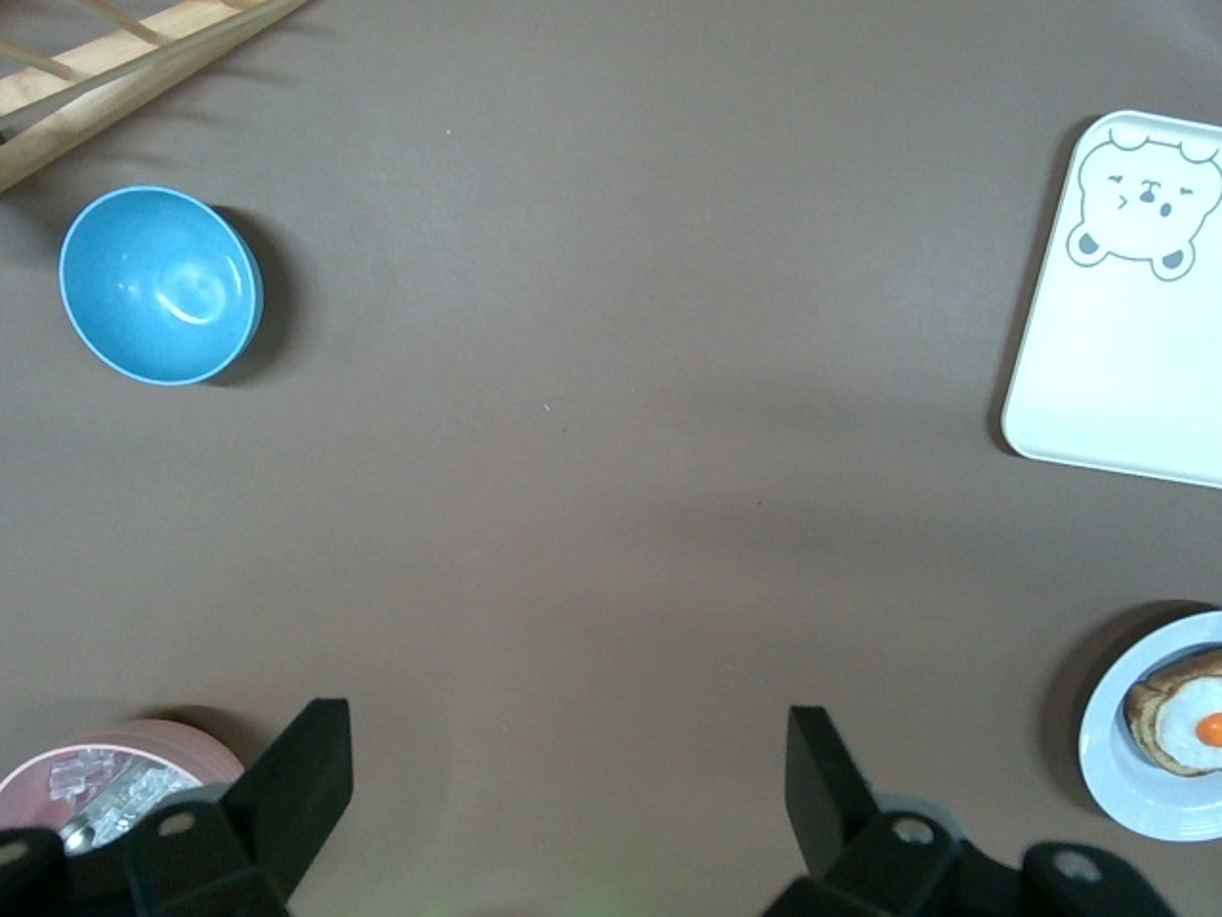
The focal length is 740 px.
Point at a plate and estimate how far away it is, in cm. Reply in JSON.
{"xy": [1156, 803], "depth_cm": 65.2}
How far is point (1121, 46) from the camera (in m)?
0.55
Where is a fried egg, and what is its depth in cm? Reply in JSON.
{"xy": [1190, 715], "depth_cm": 62.0}
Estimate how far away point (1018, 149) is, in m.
0.56
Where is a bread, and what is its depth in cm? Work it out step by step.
Pixel: (1148, 698)
Opposite edges: (1173, 663), (1173, 772)
Apparent size = 772 - 663 = 109 px
True size ≈ 9.8 cm
Distance = focal length × true size / apparent size = 740 × 9.8 / 109 = 66.5 cm
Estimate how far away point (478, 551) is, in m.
0.61
